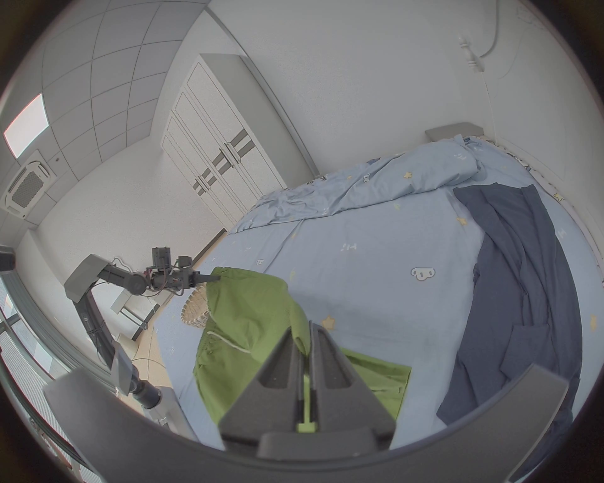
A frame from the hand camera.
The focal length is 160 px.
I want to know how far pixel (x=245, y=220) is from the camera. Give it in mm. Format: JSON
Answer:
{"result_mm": 1212}
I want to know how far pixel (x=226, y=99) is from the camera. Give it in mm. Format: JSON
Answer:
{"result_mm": 993}
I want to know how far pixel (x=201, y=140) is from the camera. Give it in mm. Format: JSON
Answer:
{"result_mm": 1392}
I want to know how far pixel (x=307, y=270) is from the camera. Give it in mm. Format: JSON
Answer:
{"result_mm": 508}
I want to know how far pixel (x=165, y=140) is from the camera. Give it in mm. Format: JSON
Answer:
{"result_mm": 1556}
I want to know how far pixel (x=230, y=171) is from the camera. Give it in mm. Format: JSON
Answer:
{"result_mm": 1564}
